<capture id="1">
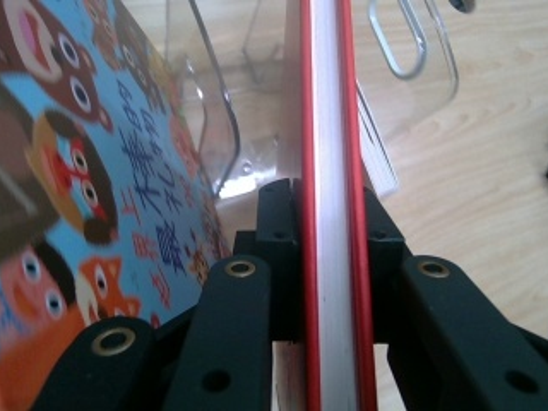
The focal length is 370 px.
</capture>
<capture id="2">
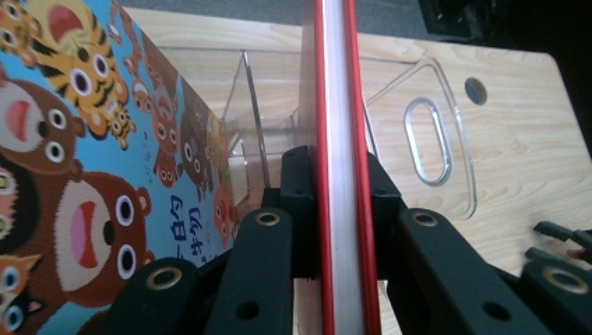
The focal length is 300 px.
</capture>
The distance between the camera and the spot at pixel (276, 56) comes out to 233 mm.
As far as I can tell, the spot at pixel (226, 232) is 252 mm from the camera.
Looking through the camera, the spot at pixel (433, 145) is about 311 mm away.
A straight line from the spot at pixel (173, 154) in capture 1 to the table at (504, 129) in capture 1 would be 427 mm long.
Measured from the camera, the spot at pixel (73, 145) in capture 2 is 91 mm away.
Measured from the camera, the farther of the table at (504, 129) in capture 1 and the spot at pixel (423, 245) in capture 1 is the table at (504, 129) in capture 1.
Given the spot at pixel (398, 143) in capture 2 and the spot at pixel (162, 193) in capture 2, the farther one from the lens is the spot at pixel (398, 143) in capture 2.
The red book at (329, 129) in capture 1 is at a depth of 83 mm.
